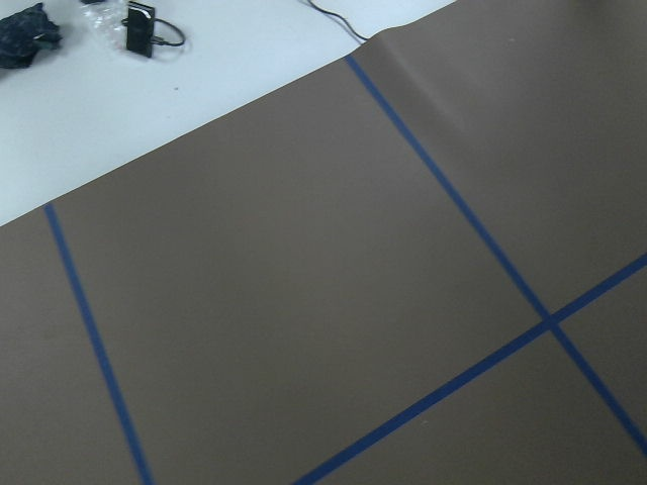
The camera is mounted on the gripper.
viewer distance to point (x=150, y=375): 47.4 cm
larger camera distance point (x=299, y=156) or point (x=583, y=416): point (x=299, y=156)
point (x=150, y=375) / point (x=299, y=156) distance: 29.2 cm
